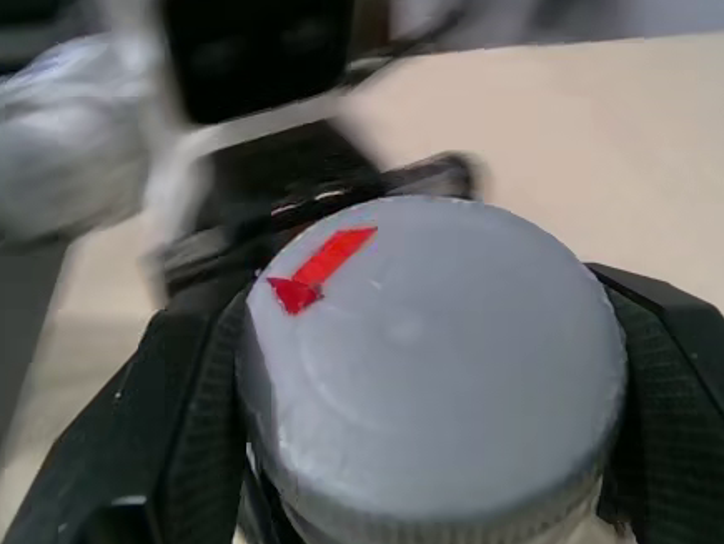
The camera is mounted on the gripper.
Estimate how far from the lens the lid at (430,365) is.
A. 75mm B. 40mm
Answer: A. 75mm
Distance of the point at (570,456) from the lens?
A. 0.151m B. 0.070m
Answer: B. 0.070m
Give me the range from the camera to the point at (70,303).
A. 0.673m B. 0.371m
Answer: B. 0.371m
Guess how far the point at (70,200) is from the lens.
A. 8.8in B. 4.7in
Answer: A. 8.8in
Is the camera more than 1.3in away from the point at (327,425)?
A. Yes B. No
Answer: A. Yes
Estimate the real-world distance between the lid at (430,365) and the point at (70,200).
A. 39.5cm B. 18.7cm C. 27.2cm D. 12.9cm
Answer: B. 18.7cm
